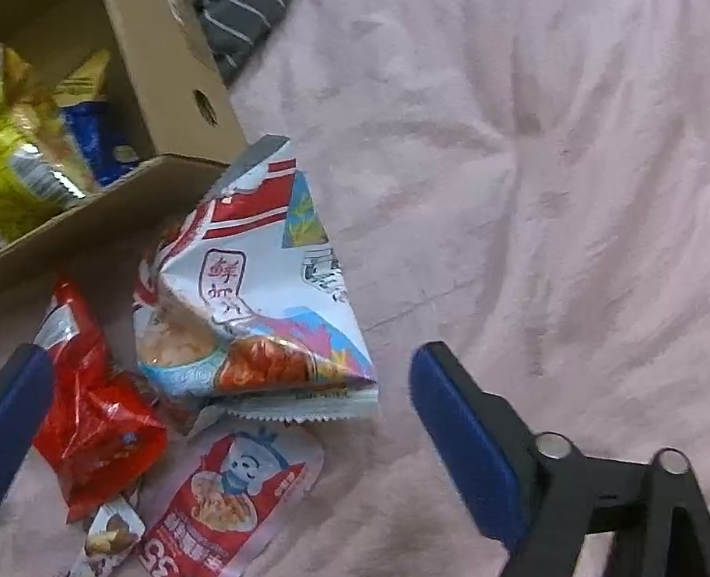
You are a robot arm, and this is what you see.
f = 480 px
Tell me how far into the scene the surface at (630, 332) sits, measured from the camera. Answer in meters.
0.169 m
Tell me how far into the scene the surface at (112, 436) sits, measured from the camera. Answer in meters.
0.174 m
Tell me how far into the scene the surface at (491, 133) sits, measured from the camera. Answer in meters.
0.205 m
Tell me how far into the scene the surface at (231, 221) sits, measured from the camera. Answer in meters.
0.152 m
